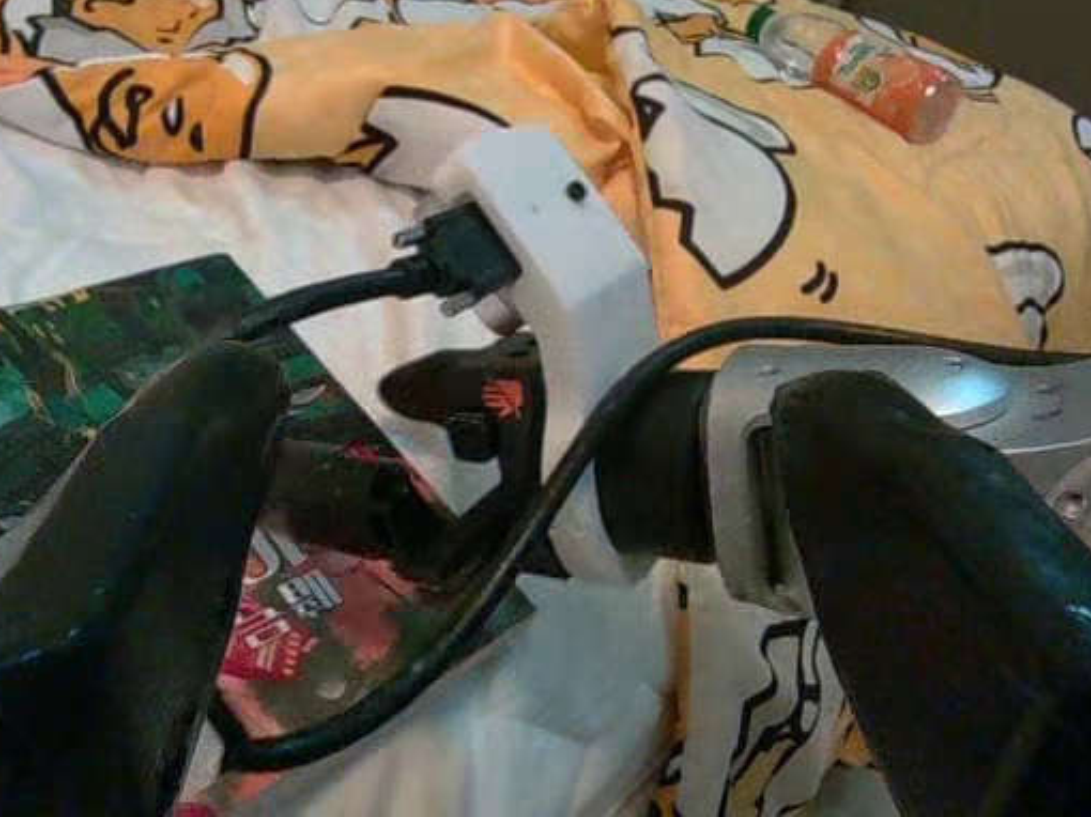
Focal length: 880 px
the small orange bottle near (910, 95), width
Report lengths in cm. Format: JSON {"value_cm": 5.5}
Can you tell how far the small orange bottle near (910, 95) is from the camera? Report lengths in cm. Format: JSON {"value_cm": 62.7}
